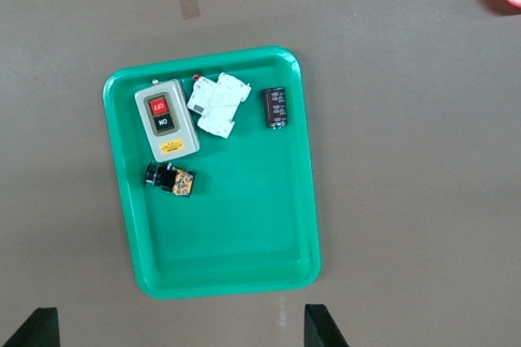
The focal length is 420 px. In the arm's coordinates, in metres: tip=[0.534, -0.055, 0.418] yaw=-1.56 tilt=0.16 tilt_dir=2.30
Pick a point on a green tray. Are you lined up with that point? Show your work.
Green tray: pixel (243, 235)
Going straight down, the gripper lands at: (239, 143)
Gap right in the image ~ 0.007 m
Gap up in the image ~ -0.133 m
Image right, in the arm's axes = (cos(yaw), sin(yaw)) = (cos(-1.56), sin(-1.56)) = (0.011, -1.000)
Image up, in the arm's axes = (-sin(yaw), cos(yaw)) = (1.000, 0.011)
Move = gap right * image right + gap up * image up = 0.007 * (0.011, -1.000) + (-0.133) * (1.000, 0.011) = (-0.133, -0.008) m
New position = tip + move = (0.534, -0.055) + (-0.133, -0.008) = (0.401, -0.063) m
Distance to move = sqrt((-0.133)**2 + (-0.008)**2) = 0.133 m
Lined up (within 0.02 m)? 0.133 >= 0.02, so no
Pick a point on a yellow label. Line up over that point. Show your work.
Yellow label: pixel (172, 146)
Going straight down, the gripper lands at: (239, 143)
Gap right in the image ~ -0.084 m
Gap up in the image ~ 0.004 m
Image right, in the arm's axes = (cos(yaw), sin(yaw)) = (cos(-1.56), sin(-1.56)) = (0.011, -1.000)
Image up, in the arm's axes = (-sin(yaw), cos(yaw)) = (1.000, 0.011)
Move = gap right * image right + gap up * image up = -0.084 * (0.011, -1.000) + 0.004 * (1.000, 0.011) = (0.003, 0.084) m
New position = tip + move = (0.534, -0.055) + (0.003, 0.084) = (0.537, 0.029) m
Distance to move = sqrt(0.003**2 + 0.084**2) = 0.084 m
Lined up to begin with (within 0.02 m)? 0.084 >= 0.02, so no
